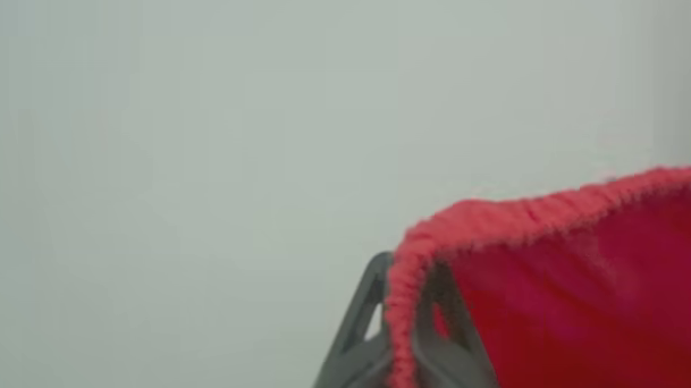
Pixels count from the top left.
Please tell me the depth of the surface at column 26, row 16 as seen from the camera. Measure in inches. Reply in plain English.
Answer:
The camera sees the surface at column 26, row 16 at a depth of 12.6 inches.
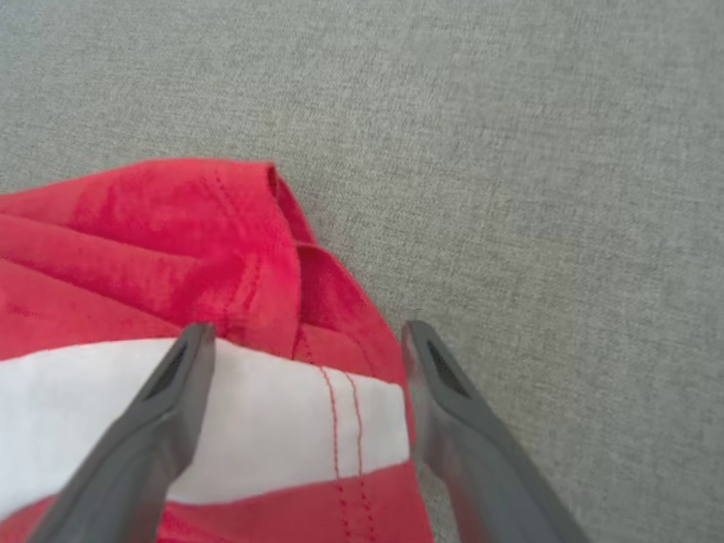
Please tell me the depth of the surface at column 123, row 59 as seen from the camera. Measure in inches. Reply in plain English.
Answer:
The camera sees the surface at column 123, row 59 at a depth of 6.9 inches.
